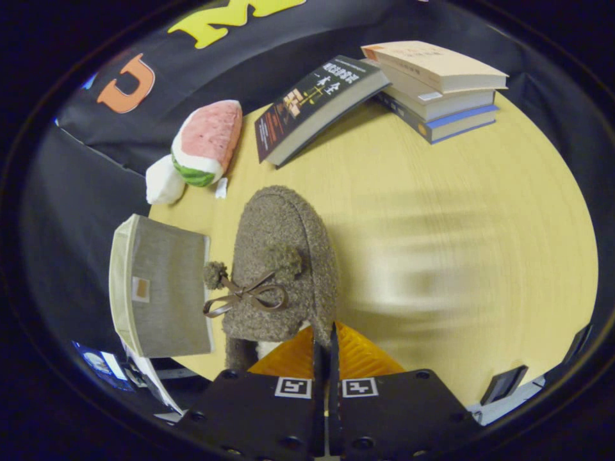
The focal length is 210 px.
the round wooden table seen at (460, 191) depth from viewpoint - 8.3 inches.
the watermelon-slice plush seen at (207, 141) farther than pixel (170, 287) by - 3.1 inches.
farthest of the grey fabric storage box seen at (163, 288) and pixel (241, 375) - The grey fabric storage box seen at (163, 288).
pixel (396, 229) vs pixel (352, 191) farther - Pixel (352, 191).
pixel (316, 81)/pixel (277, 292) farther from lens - Pixel (316, 81).
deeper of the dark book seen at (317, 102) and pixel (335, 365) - The dark book seen at (317, 102).
